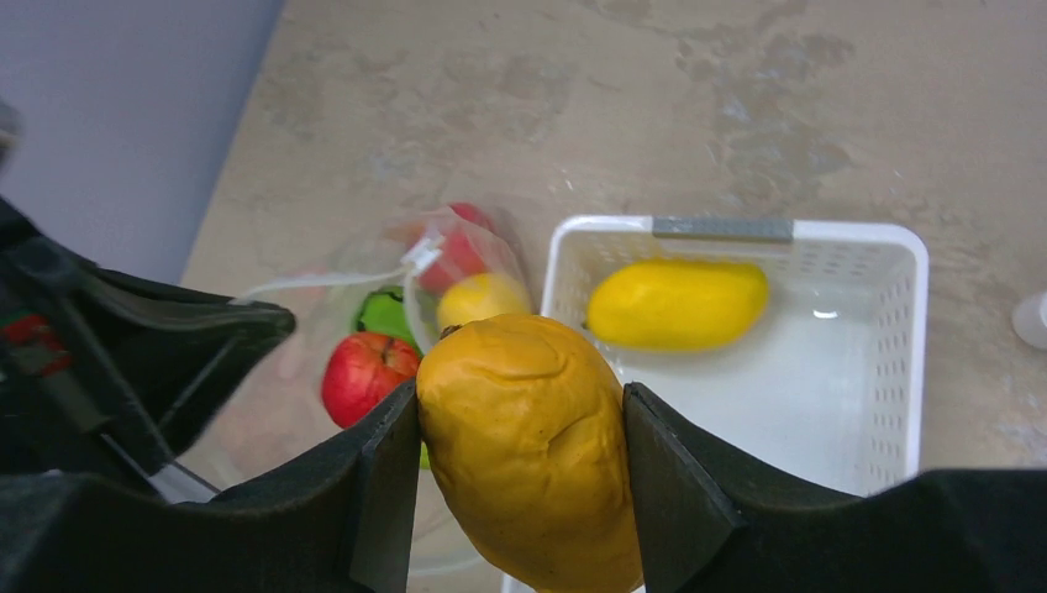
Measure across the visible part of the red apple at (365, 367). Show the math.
Real size ≈ 6.4 cm
Edge pixels: (323, 402), (400, 340)
Apparent size = √((400 - 323)² + (402 - 340)²) = 99 px
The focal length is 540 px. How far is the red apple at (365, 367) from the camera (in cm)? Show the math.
Depth = focal length × real size / apparent size = 540 × 6.4 / 99 = 34.9 cm
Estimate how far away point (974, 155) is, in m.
0.35
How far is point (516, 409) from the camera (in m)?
0.12
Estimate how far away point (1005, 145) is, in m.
0.34
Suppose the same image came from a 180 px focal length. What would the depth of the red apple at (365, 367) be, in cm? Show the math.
Depth = focal length × real size / apparent size = 180 × 6.4 / 99 = 11.6 cm
